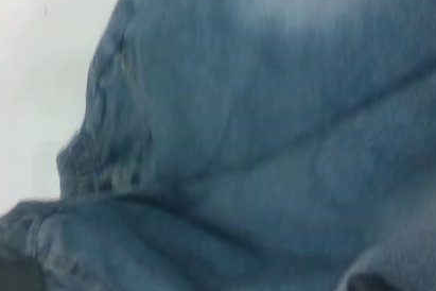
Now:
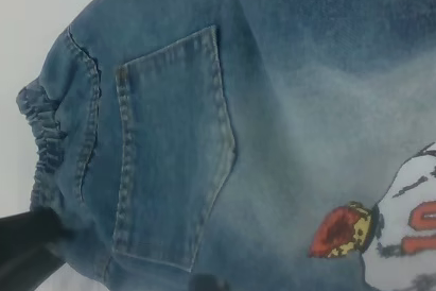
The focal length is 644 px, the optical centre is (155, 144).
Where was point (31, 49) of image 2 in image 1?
out of view
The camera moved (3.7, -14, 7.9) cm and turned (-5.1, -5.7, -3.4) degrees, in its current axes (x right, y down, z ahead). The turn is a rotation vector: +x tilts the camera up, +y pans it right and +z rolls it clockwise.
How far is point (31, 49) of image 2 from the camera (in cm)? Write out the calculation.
In image 1: out of view, so can't triangulate
Estimated depth ~ 63.0 cm
